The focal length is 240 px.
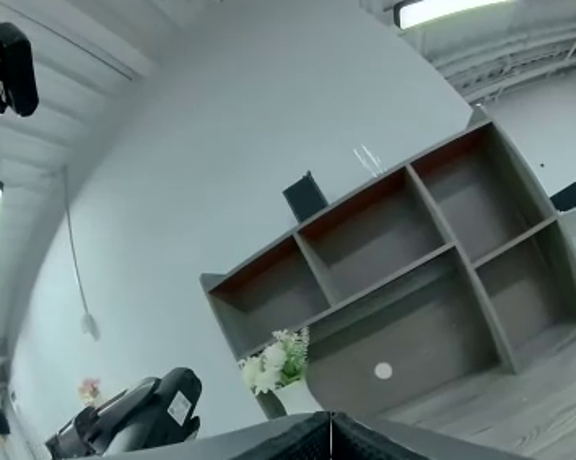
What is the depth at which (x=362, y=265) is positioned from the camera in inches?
25.06

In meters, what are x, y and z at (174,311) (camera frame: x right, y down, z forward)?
(-0.441, 0.290, 0.891)

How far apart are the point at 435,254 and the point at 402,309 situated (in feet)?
0.642

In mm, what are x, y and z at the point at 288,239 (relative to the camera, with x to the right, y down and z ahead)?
(1, 23, 616)

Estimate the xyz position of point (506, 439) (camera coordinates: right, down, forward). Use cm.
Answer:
(32.7, 30.6, 19.1)

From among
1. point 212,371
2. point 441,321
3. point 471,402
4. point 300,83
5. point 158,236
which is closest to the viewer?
point 471,402

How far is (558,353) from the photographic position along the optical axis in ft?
0.908

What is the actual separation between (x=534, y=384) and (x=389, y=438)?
1.669 feet

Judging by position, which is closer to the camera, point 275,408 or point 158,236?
point 275,408

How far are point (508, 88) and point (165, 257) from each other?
15.685ft

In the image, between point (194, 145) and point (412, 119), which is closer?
point (412, 119)

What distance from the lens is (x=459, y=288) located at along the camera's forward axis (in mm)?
516

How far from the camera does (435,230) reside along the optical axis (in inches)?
21.93

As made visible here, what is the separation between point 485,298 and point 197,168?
101.6 cm

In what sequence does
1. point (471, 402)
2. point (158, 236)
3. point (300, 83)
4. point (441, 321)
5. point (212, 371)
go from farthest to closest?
point (158, 236)
point (300, 83)
point (212, 371)
point (441, 321)
point (471, 402)

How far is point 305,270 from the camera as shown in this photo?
0.701 metres

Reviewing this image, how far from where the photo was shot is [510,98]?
276.2 centimetres

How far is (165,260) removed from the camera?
954 mm

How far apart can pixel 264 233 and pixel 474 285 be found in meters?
0.602

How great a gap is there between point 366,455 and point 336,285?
60.2 cm

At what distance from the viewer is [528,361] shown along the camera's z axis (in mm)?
329

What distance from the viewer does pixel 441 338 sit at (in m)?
0.509

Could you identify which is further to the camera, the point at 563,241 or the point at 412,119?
the point at 412,119
